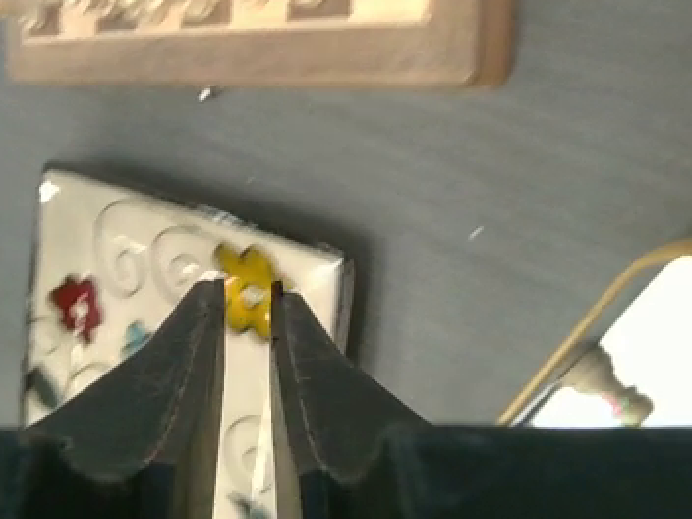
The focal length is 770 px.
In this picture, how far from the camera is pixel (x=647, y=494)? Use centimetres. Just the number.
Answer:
3
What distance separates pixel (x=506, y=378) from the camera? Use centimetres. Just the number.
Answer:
30
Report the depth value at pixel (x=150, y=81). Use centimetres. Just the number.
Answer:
35
